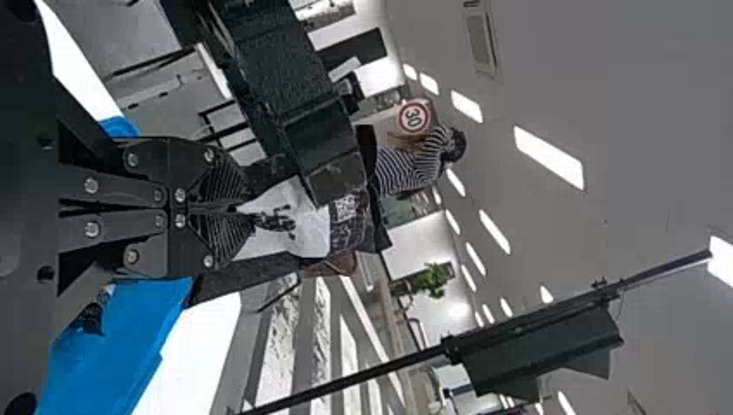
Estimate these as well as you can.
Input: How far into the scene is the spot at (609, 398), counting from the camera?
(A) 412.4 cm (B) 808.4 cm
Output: (A)
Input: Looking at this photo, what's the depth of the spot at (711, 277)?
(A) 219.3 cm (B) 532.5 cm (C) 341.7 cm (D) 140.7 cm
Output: (A)
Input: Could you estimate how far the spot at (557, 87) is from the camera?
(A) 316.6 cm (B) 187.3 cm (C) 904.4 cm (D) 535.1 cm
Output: (A)
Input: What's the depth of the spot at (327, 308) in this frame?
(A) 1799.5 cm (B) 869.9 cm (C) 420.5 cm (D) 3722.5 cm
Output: (C)
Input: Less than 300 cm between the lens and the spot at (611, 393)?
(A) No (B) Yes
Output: (A)
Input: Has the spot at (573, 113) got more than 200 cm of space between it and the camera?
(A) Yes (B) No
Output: (A)
